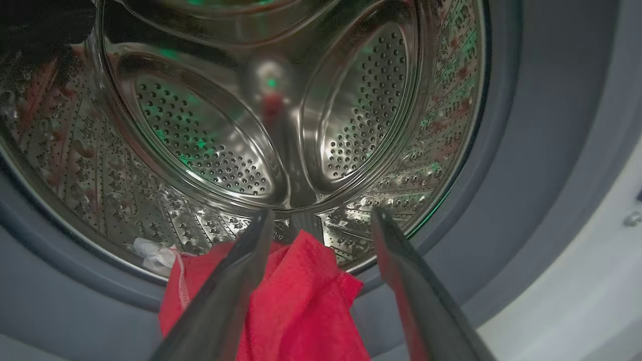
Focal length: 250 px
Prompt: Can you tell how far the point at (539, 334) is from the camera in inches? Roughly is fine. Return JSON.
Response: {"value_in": 5}

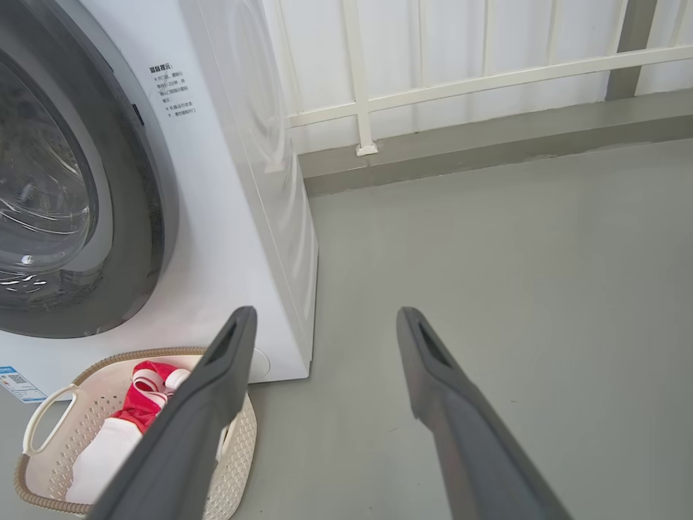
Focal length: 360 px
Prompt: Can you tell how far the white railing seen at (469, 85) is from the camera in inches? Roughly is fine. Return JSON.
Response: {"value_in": 45}

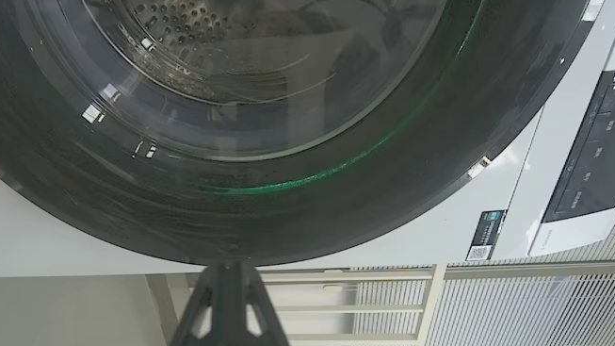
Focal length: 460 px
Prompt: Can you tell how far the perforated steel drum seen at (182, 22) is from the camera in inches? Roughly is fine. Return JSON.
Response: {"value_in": 14}

